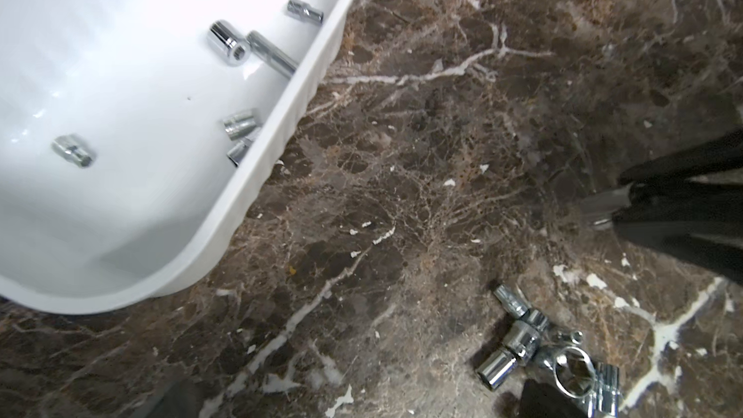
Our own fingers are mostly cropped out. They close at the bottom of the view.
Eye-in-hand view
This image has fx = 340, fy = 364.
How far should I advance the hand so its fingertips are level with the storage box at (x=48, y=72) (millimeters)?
152mm
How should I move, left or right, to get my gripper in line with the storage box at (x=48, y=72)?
Left
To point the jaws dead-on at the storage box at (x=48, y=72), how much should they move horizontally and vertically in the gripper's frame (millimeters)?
189mm left; 64mm up
